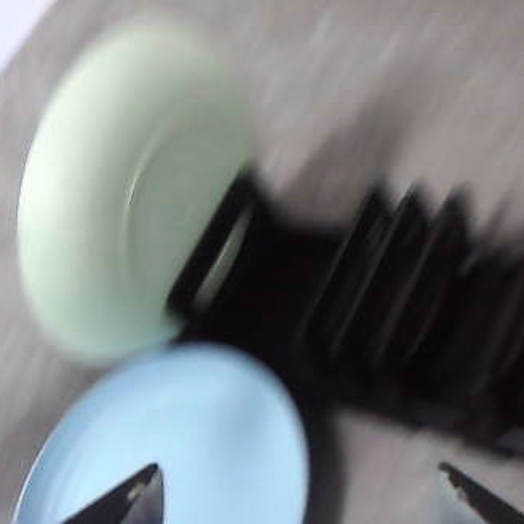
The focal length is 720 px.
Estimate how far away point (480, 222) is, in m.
0.433
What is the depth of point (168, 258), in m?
0.404
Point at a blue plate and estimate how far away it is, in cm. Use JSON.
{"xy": [200, 409], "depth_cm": 45.5}
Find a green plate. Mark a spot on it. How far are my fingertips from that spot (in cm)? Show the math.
Where the fingertips would meet: at (299, 481), depth ≈ 13.4 cm
Green plate: at (139, 146), depth ≈ 34.6 cm
Forward = object depth - fingertip depth = 34.6 - 13.4 = 21.2 cm
Right of the fingertips ≈ -7.7 cm
Down from the fingertips ≈ -12.0 cm
Distance = sqrt(forward^2 + right^2 + down^2) = sqrt(21.2^2 + (-7.7)^2 + (-12.0)^2) = 25.5 cm
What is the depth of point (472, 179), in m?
0.451
